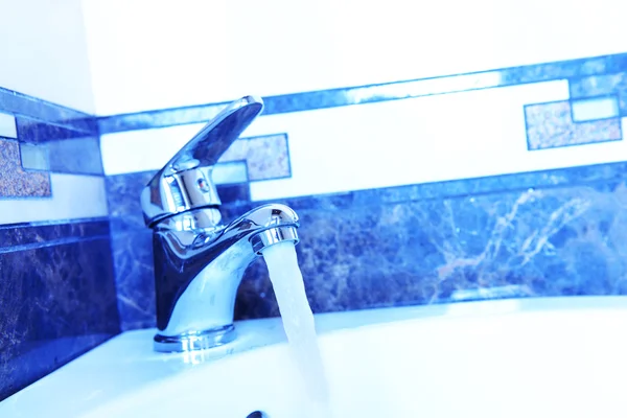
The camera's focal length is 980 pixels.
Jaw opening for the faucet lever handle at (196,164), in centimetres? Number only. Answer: 3.9
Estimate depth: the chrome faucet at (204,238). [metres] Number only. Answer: 0.587
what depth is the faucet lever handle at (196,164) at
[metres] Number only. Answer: 0.590
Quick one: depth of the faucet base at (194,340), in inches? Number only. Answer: 23.3
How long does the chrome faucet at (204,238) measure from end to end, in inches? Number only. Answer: 5.9
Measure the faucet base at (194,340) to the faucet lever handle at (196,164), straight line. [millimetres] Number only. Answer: 106
